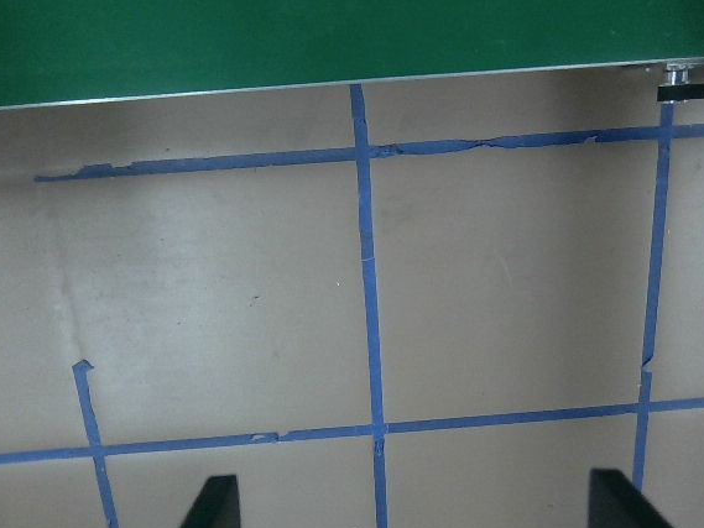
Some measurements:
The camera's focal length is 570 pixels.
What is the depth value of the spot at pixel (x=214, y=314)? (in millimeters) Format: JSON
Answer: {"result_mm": 476}
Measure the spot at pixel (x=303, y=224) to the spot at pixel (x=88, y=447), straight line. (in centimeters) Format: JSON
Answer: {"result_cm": 27.5}
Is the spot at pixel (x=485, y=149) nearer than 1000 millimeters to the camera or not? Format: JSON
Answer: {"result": true}
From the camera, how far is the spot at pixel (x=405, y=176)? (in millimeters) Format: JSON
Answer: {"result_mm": 451}
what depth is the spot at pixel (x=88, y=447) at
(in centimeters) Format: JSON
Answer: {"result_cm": 50.3}
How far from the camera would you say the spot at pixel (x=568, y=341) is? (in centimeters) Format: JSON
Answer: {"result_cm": 48.8}
